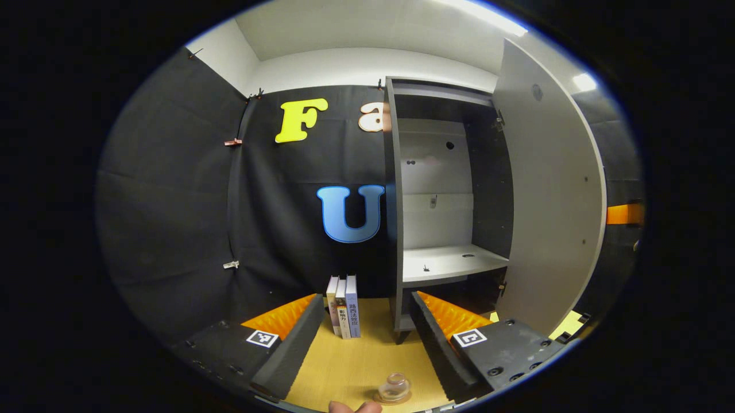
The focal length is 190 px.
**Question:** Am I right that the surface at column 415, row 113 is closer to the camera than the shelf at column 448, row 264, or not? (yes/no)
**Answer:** no

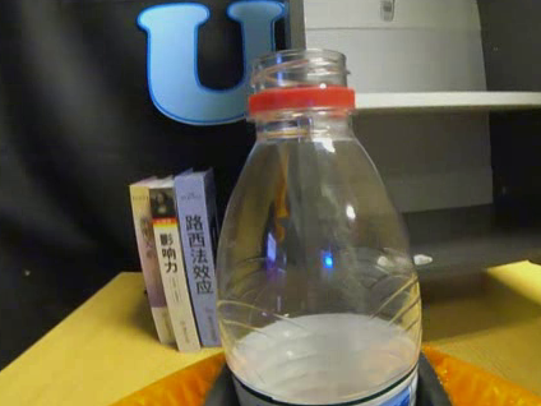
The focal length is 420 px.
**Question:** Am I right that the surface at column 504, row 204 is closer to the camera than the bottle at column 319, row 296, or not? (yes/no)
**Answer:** no

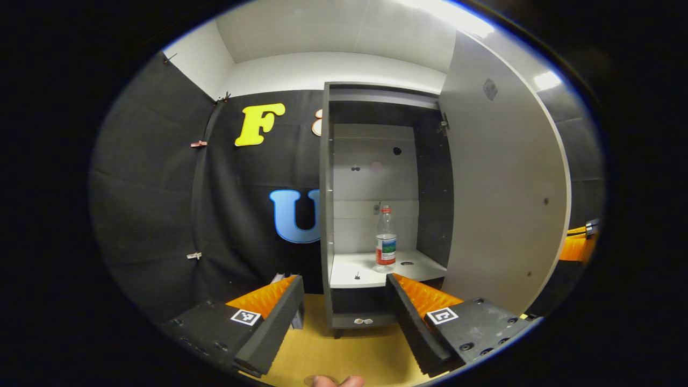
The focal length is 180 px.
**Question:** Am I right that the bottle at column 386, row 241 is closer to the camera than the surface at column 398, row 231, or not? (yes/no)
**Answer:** yes

